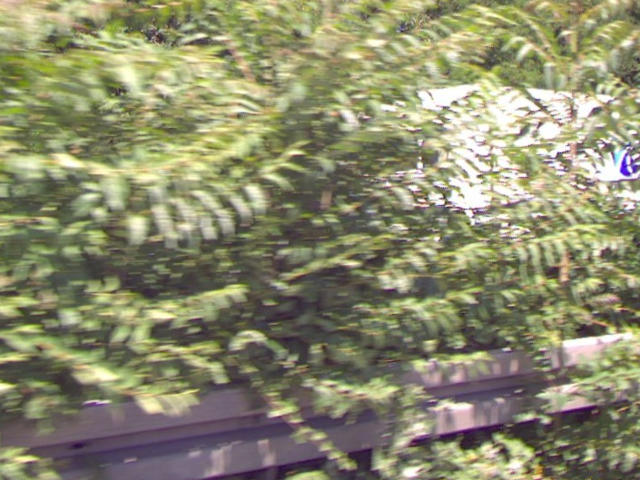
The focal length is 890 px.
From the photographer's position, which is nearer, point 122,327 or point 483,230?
point 122,327

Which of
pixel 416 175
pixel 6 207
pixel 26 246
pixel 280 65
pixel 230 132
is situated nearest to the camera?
pixel 26 246

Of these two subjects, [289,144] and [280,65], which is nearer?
[289,144]

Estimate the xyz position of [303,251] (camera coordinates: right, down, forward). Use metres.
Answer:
(-0.06, 0.03, 2.90)

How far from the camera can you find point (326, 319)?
3102mm

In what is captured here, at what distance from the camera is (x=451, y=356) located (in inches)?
143

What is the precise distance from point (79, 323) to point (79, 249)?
266 mm

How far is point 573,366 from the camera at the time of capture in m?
4.05

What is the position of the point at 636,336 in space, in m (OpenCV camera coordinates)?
(1.26, 0.36, 3.87)

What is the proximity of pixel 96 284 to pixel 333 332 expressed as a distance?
880 millimetres

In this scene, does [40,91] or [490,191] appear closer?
[40,91]

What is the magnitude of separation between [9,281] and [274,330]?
1028mm

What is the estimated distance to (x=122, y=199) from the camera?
253cm

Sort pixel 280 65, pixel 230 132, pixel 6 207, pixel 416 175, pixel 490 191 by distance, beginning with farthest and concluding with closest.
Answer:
pixel 490 191
pixel 416 175
pixel 280 65
pixel 230 132
pixel 6 207

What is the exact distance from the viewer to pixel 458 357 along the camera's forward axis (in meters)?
3.44

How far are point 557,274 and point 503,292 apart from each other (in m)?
0.39

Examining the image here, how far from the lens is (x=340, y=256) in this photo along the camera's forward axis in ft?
10.6

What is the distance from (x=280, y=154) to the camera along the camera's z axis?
308 centimetres

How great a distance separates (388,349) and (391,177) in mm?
615

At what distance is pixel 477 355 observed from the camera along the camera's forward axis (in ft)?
11.3

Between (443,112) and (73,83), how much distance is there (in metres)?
1.66

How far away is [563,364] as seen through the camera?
13.2 ft

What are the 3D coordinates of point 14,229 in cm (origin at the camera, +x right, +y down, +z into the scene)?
(-85, -3, 241)
